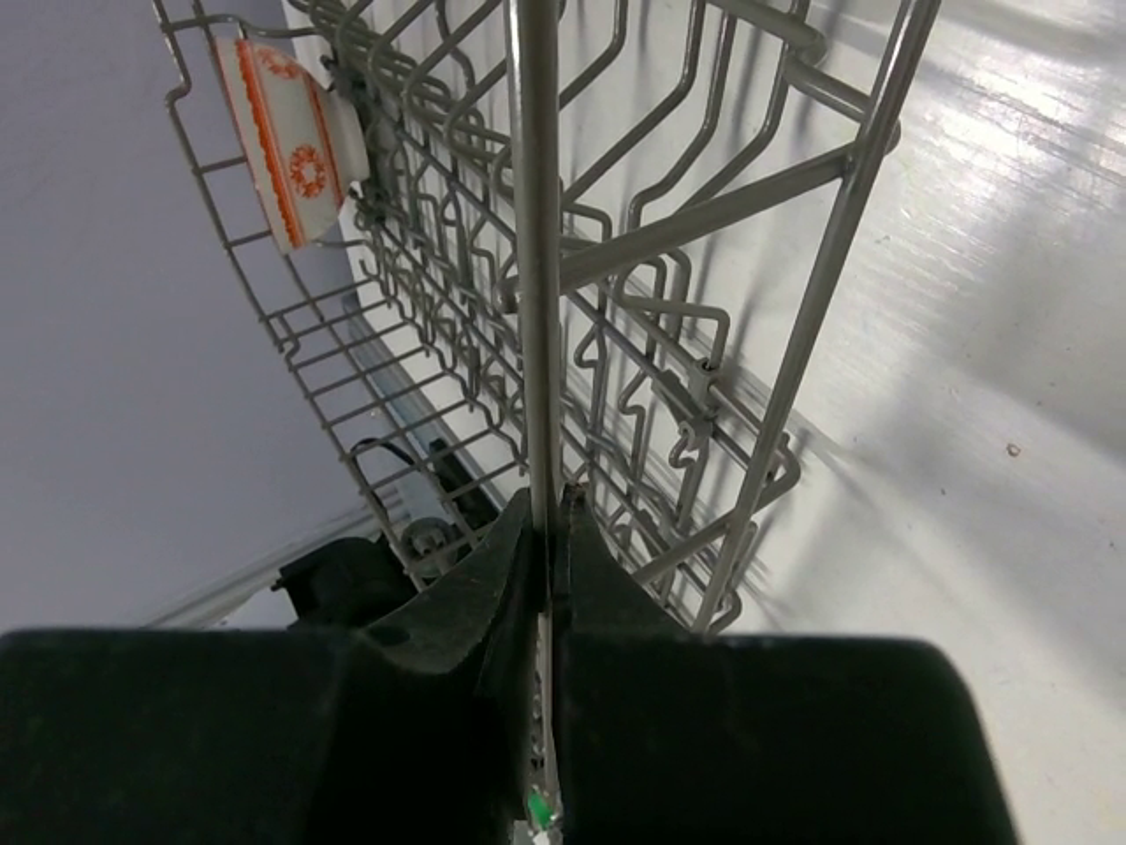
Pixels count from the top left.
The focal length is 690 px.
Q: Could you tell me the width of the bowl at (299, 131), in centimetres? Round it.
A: 6
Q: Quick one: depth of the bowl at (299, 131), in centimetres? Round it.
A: 36
